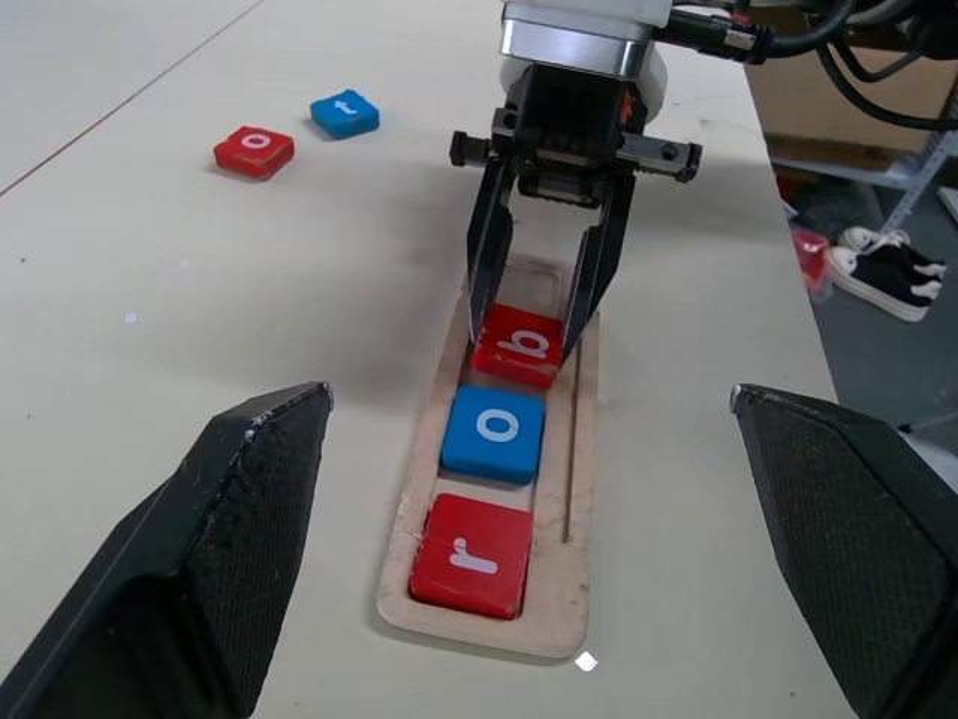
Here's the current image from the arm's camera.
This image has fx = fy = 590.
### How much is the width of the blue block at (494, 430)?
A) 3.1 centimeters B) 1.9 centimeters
A

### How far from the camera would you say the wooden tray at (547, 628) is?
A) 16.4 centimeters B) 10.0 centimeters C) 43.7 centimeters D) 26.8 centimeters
A

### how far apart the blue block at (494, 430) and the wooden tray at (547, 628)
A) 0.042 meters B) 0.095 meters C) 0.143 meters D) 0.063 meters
D

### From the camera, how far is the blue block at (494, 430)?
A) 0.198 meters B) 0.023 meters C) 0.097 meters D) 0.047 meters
A

